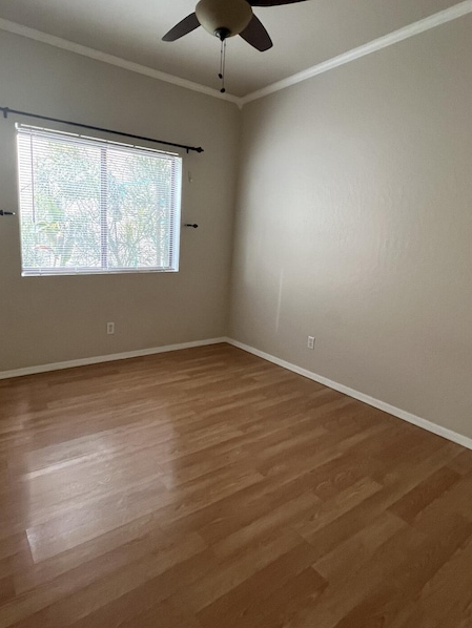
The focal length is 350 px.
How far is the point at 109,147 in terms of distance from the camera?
9.96 ft

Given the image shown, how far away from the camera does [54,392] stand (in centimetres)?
267

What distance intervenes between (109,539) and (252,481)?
2.51 ft

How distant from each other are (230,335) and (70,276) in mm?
2023

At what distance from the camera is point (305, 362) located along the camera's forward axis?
3.44 m

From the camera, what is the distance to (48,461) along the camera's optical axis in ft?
6.18

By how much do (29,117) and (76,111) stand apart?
383 mm

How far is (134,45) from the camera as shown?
271 cm

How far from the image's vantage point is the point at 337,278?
3108 mm

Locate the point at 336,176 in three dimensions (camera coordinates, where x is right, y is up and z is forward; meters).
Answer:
(0.84, 1.18, 3.02)

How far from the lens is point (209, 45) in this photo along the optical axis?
2.67 m

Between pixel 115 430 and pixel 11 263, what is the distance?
5.39 ft

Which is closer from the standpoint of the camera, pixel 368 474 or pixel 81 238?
pixel 368 474

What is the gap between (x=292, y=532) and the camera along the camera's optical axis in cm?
161

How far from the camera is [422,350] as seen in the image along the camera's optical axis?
264 cm

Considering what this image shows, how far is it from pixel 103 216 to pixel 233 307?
1.82 metres

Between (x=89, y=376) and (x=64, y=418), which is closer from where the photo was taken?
(x=64, y=418)

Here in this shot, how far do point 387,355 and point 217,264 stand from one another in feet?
6.76

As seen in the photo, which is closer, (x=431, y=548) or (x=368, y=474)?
(x=431, y=548)

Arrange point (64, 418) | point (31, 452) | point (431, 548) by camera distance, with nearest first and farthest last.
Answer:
1. point (431, 548)
2. point (31, 452)
3. point (64, 418)

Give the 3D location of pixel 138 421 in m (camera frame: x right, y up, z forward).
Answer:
(-0.69, -0.74, 2.37)

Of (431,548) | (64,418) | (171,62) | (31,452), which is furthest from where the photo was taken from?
(171,62)

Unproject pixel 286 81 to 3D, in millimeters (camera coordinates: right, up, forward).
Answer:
(463, 2223, 3292)
